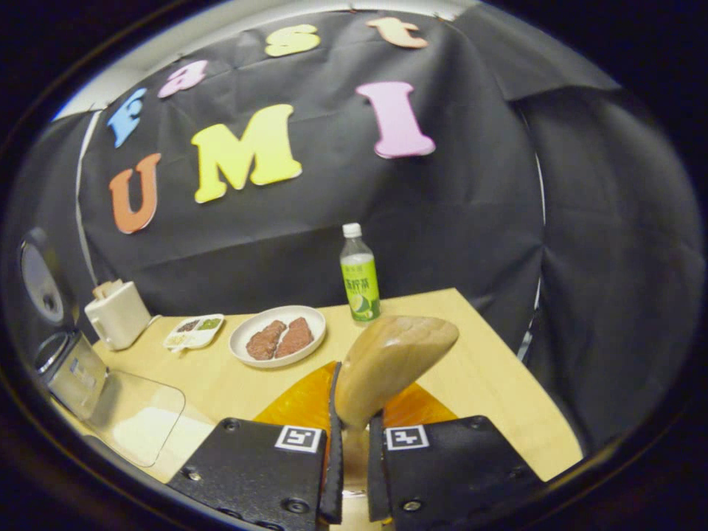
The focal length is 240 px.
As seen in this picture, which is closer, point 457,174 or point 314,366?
point 314,366

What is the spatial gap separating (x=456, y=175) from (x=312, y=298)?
580mm

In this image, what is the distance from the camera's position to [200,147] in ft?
1.754

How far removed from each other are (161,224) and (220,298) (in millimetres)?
365

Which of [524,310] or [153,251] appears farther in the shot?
[524,310]

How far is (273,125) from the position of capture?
0.538 metres

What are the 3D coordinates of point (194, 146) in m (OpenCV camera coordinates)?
(-0.507, -0.440, 0.530)

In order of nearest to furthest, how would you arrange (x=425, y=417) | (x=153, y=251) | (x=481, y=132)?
1. (x=425, y=417)
2. (x=481, y=132)
3. (x=153, y=251)

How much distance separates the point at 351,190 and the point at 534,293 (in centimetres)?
72.8

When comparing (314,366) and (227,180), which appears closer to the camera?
(314,366)

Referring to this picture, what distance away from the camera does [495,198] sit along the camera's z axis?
57.4 centimetres

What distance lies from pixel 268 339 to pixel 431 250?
49.5 cm

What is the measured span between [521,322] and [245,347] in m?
0.898

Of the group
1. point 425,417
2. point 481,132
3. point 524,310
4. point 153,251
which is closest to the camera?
point 425,417

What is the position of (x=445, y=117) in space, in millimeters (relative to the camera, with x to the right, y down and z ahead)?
(262, -480, 509)

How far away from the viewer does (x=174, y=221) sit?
58.9 cm

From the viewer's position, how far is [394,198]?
0.594m

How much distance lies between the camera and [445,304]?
0.477m

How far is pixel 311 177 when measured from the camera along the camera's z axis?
1.910ft

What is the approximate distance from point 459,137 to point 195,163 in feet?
2.615

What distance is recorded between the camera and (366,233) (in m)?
0.626

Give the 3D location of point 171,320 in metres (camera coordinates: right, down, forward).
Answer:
(-0.573, 0.193, 0.557)

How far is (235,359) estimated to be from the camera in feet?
1.220
